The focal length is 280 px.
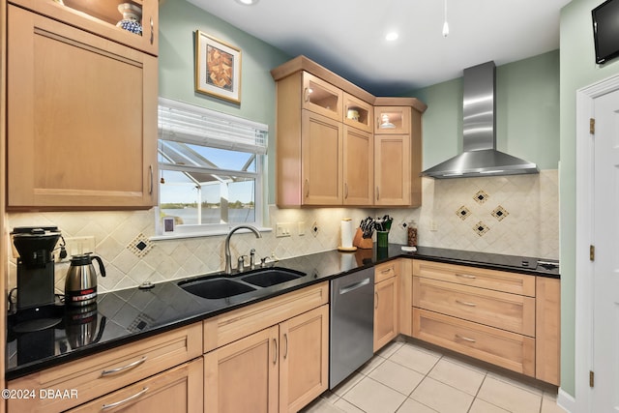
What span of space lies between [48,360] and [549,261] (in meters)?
3.18

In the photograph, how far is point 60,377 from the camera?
0.90m

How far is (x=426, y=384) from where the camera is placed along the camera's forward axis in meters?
2.10

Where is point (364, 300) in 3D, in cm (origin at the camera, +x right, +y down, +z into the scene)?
(43, 74, 220)

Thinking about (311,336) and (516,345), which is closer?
(311,336)

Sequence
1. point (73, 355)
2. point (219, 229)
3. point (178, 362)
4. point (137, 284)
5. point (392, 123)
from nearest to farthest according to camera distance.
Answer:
point (73, 355) < point (178, 362) < point (137, 284) < point (219, 229) < point (392, 123)

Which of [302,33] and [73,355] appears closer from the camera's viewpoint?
[73,355]

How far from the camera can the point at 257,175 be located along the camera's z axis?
2314 millimetres

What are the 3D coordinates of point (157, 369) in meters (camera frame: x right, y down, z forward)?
(-0.61, 0.65, 1.11)

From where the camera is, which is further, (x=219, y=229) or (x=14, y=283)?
(x=219, y=229)

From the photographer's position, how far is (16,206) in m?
1.03

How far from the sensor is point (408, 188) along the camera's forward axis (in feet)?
9.76

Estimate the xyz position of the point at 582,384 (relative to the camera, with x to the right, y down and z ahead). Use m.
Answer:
(1.72, 1.12, 1.76)

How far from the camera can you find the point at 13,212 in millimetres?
1185

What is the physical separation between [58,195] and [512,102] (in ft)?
11.2

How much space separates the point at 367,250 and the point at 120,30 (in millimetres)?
2490

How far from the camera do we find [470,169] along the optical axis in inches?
94.1

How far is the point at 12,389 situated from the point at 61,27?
4.30 feet

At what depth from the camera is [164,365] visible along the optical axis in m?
1.13

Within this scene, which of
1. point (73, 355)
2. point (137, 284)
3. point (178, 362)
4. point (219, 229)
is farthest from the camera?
point (219, 229)

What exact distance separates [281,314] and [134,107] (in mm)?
1303

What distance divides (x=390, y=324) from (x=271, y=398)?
4.61 feet

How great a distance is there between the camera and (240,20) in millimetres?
2021
